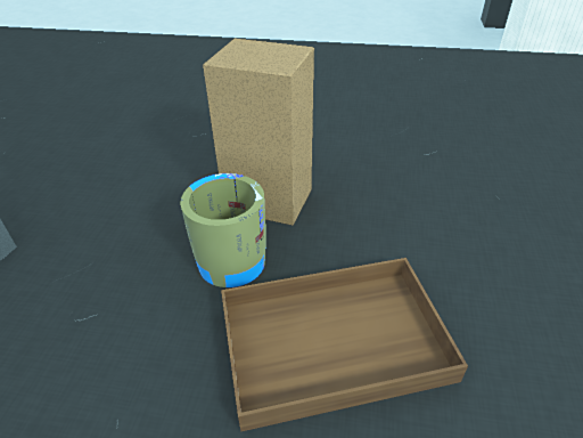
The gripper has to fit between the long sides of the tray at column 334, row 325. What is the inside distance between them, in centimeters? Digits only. 7
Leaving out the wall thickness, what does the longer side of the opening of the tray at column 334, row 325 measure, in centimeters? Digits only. 11
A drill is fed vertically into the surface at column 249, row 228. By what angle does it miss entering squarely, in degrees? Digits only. 89
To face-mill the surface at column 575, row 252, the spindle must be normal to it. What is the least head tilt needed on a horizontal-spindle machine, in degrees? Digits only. 90
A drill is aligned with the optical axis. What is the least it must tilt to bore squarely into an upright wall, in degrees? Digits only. 41
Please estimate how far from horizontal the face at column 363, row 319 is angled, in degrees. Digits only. 0
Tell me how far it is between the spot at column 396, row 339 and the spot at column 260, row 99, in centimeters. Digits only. 16
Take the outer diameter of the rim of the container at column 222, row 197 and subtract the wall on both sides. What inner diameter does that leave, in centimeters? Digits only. 4
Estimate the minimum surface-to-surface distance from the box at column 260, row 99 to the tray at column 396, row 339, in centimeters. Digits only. 6
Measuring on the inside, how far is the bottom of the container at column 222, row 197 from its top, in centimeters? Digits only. 5
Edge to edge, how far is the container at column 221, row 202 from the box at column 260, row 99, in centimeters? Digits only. 2
